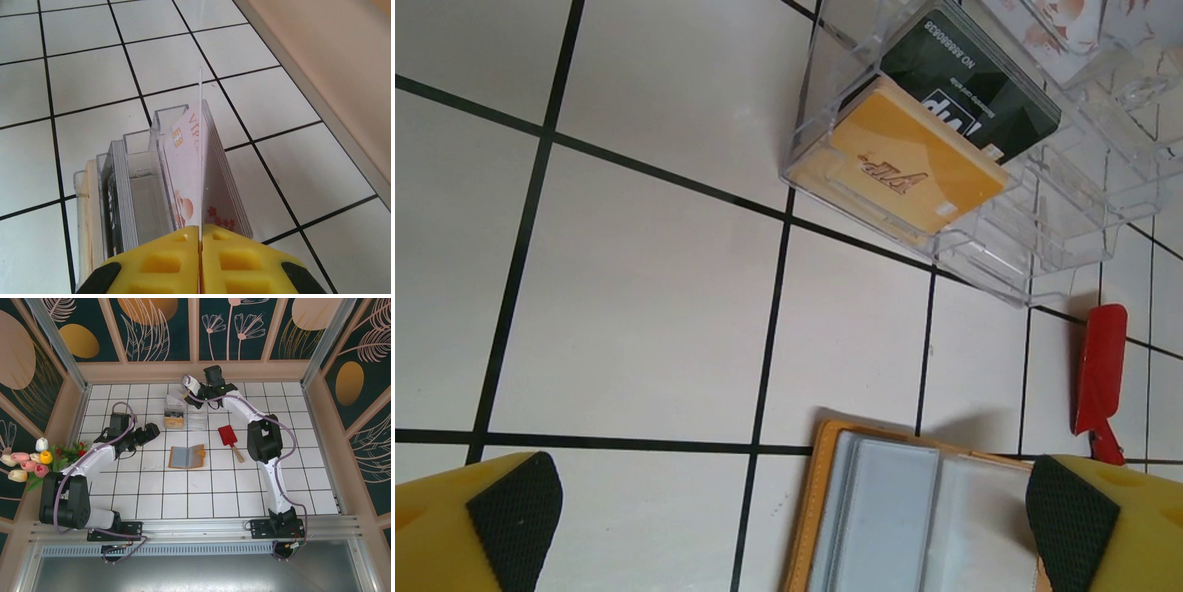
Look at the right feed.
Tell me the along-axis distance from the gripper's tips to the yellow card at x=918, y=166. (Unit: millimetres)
143 millimetres
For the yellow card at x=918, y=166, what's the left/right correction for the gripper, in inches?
2.1 inches to the right
